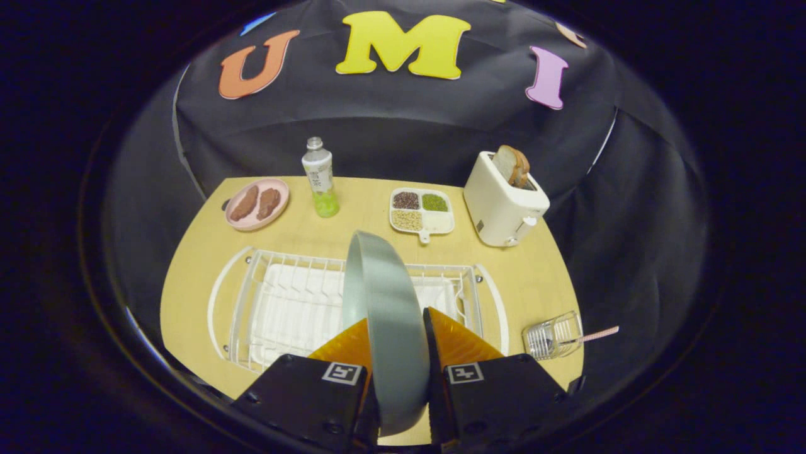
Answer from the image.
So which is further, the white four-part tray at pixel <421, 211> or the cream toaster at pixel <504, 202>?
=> white four-part tray
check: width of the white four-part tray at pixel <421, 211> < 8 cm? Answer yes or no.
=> no
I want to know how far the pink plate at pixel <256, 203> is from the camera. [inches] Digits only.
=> 18.3
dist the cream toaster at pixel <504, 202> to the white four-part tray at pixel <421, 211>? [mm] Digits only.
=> 221
